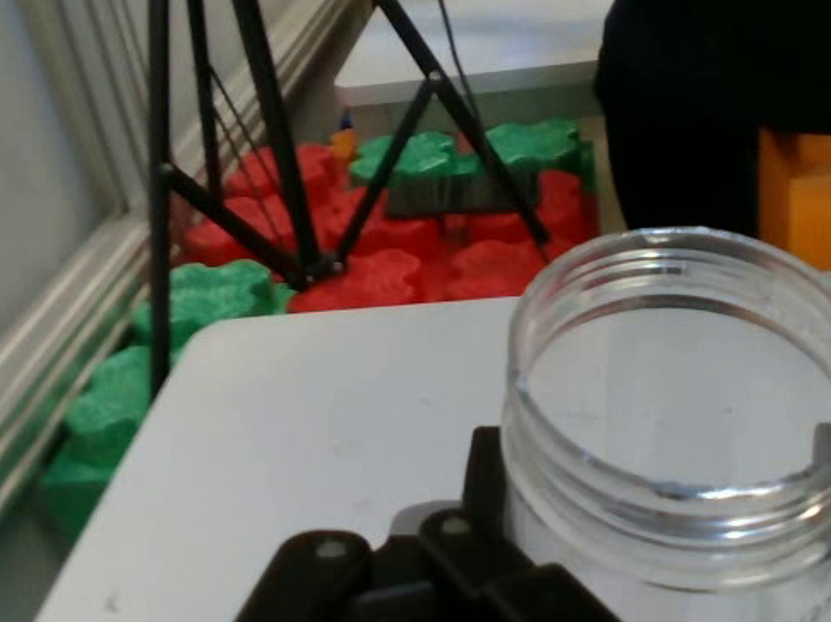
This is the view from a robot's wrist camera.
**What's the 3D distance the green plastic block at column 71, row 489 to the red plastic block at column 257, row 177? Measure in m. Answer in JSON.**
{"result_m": 0.487}

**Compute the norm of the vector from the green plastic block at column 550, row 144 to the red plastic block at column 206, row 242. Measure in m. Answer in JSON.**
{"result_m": 0.397}

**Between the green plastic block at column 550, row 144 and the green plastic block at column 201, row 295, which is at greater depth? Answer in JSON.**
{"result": "green plastic block at column 550, row 144"}

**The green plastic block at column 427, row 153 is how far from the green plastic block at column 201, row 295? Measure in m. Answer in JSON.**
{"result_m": 0.350}

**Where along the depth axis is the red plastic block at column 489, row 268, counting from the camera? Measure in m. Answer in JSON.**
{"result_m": 0.944}

